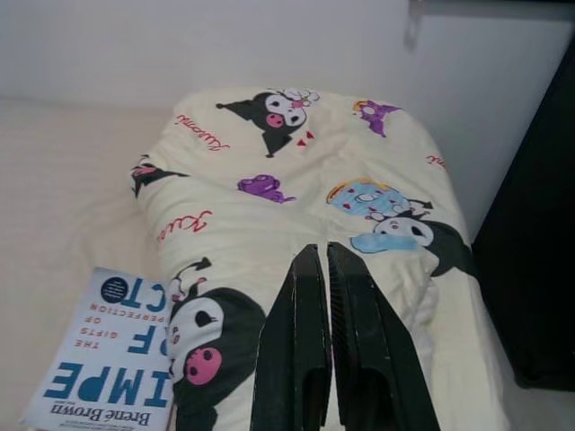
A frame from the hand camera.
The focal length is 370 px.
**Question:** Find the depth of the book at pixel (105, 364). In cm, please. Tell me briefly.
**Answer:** The depth is 43.5 centimeters.

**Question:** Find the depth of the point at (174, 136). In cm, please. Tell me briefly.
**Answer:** The depth is 81.9 centimeters.

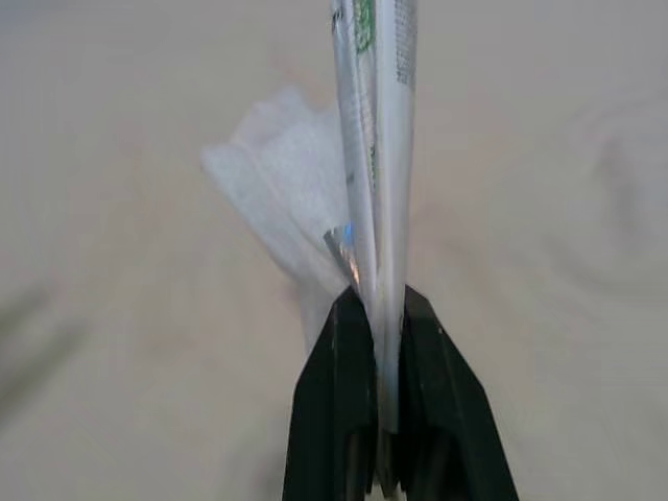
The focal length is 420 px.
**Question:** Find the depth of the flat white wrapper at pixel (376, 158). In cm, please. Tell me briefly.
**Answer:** The depth is 8.4 centimeters.

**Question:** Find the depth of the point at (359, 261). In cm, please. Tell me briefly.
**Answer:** The depth is 8.1 centimeters.

